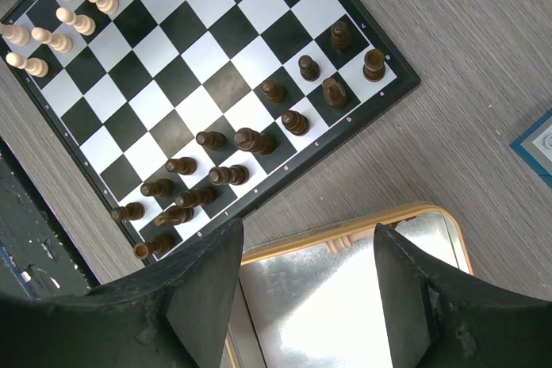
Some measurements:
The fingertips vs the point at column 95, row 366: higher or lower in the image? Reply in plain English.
In the image, the fingertips appear higher than the point at column 95, row 366.
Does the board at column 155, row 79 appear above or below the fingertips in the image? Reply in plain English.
In the image, the board at column 155, row 79 is above the fingertips.
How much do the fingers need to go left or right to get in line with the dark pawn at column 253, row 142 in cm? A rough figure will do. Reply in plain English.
The sideways correction needed to align the end effector with the dark pawn at column 253, row 142 is 4 centimeters to the left.
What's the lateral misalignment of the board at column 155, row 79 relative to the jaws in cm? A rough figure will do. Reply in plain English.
With respect to the gripper tips, the lateral displacement of the board is 13 centimeters to the left.
